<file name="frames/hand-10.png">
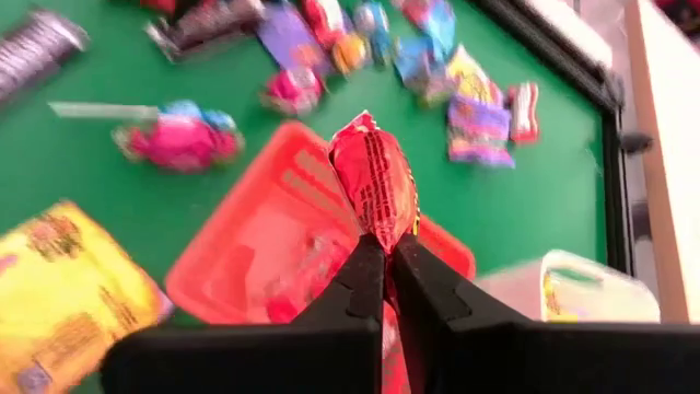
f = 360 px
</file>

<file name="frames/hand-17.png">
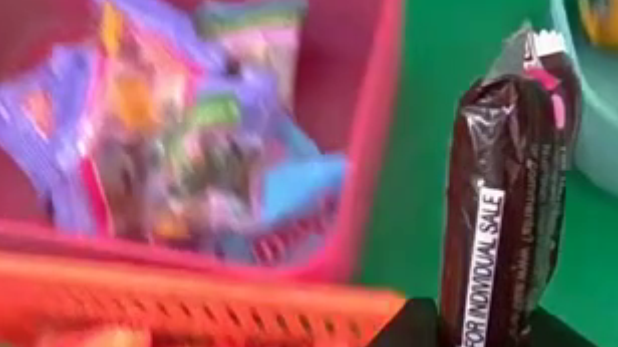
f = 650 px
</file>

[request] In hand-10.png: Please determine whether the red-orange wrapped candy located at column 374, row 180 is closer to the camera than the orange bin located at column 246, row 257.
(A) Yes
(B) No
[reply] A
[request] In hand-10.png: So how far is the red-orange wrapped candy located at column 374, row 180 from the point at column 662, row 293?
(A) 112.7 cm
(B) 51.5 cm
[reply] B
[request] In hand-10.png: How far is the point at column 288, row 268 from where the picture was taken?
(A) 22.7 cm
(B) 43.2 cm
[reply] A
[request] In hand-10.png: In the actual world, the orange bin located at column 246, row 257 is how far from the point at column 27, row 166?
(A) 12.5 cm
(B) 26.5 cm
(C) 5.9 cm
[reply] A
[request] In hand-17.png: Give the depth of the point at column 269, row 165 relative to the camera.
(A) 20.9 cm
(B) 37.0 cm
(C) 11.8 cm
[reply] A
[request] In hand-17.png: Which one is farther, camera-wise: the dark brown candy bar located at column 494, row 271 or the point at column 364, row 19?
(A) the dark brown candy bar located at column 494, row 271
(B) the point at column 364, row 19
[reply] B
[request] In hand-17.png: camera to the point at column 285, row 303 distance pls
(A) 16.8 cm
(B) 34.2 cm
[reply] A
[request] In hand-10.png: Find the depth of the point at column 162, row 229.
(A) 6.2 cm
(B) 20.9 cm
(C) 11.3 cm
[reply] B
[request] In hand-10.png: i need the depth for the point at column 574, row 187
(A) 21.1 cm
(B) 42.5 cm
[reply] B
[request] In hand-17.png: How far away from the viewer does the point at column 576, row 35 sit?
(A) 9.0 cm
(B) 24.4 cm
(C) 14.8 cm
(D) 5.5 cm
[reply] B
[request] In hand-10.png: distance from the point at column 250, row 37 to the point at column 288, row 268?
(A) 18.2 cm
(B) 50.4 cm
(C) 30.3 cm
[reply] A
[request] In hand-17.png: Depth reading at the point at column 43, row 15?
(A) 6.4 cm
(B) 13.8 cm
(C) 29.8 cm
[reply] C
